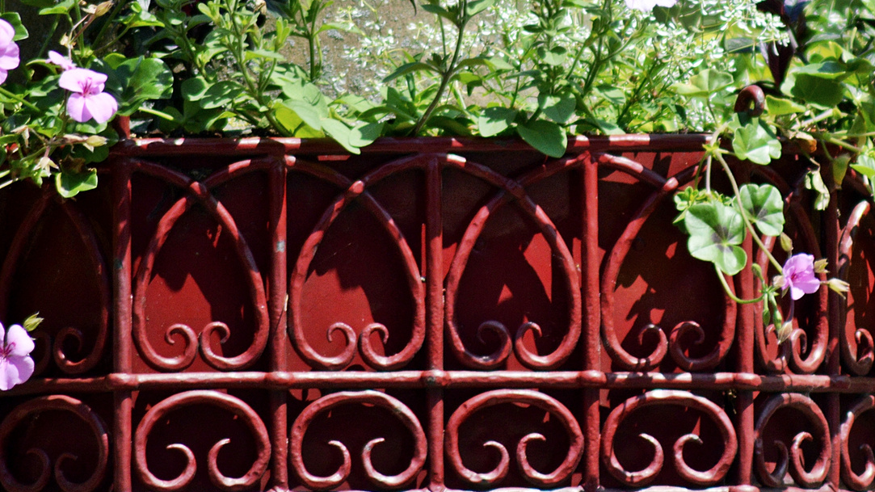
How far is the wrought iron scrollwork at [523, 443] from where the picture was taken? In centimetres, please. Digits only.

134.6

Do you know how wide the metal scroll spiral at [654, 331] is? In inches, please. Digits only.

3.0

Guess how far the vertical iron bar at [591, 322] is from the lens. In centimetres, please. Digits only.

134.7

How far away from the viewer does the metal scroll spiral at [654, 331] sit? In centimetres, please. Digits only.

136.2

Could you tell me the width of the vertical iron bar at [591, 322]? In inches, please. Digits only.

0.4

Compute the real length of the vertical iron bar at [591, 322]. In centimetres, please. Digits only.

20.7

